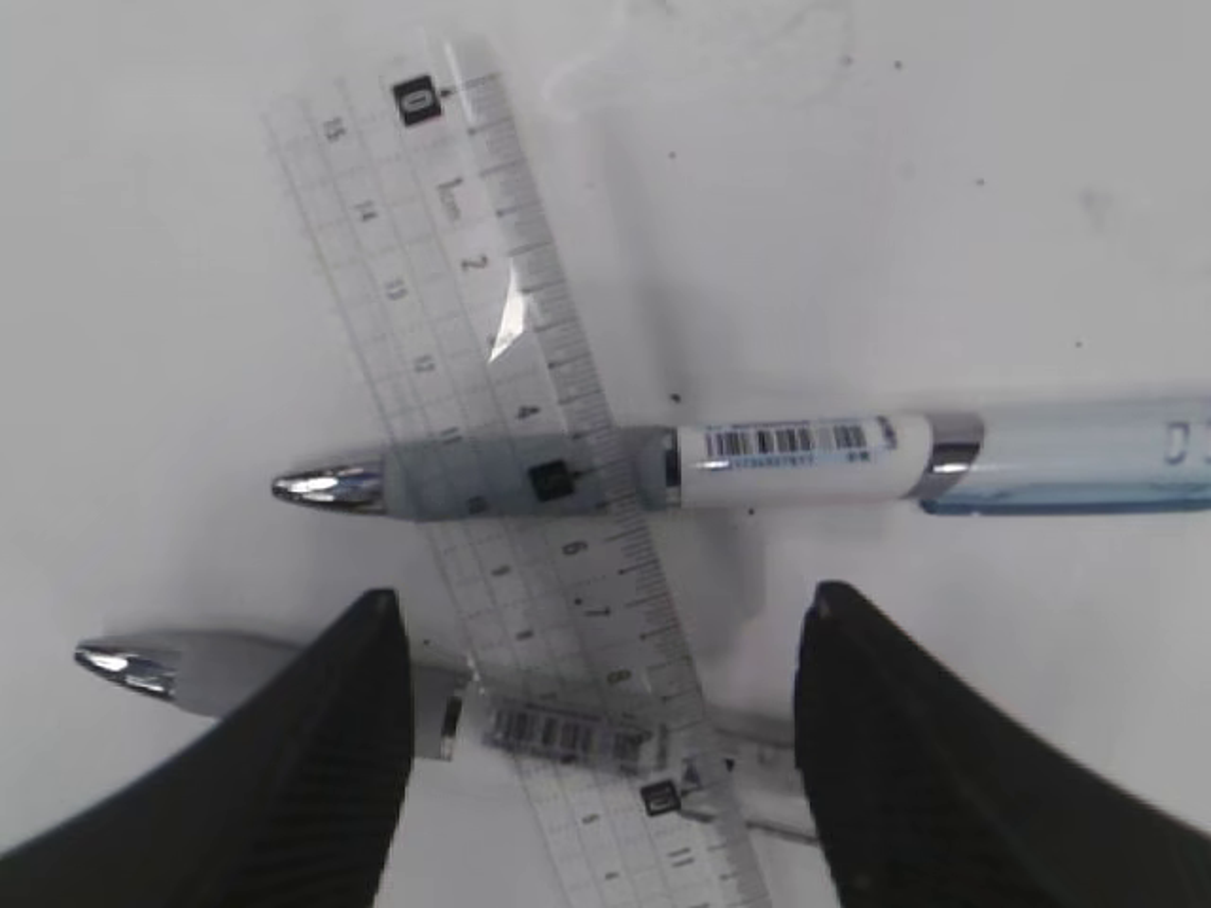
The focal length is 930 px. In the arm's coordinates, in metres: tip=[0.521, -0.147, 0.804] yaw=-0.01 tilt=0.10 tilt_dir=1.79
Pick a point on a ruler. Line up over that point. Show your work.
Ruler: at (402, 156)
Where the gripper would land: (600, 582)
Offset right in the image ≈ -0.025 m
Offset up in the image ≈ 0.056 m
Image right, in the arm's axes = (cos(yaw), sin(yaw)) = (cos(-0.01), sin(-0.01)) = (1.000, -0.010)
Image up, in the arm's axes = (-sin(yaw), cos(yaw)) = (0.010, 1.000)
Move = offset right · image right + offset up · image up = -0.025 · (1.000, -0.010) + 0.056 · (0.010, 1.000) = (-0.024, 0.056) m
Target = tip + move = (0.521, -0.147) + (-0.024, 0.056) = (0.497, -0.091) m
Length of the move = √((-0.024)² + 0.056²) = 0.061 m
Already lined up (within 0.02 m)? 0.061 ≥ 0.02, so no
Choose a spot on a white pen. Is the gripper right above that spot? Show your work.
White pen: at (1045, 458)
Where the gripper would land: (600, 582)
Offset right in the image ≈ 0.060 m
Offset up in the image ≈ 0.018 m
Image right, in the arm's axes = (cos(yaw), sin(yaw)) = (cos(-0.01), sin(-0.01)) = (1.000, -0.010)
Image up, in the arm's axes = (-sin(yaw), cos(yaw)) = (0.010, 1.000)
Move = offset right · image right + offset up · image up = 0.060 · (1.000, -0.010) + 0.018 · (0.010, 1.000) = (0.060, 0.017) m
Target = tip + move = (0.521, -0.147) + (0.060, 0.017) = (0.581, -0.130) m
Length of the move = √(0.060² + 0.017²) = 0.062 m
Lined up (within 0.02 m)? 0.062 ≥ 0.02, so no
